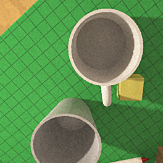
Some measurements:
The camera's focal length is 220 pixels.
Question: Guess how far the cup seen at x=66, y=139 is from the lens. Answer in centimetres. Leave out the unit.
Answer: 33.5

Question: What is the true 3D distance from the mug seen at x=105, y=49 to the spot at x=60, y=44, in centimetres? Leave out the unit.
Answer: 6.7

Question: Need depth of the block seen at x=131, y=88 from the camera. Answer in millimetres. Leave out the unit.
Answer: 315

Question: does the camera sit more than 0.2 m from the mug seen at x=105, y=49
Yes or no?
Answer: Yes.

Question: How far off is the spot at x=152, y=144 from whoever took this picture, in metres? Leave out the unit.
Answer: 0.367

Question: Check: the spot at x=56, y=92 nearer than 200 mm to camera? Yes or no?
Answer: No.

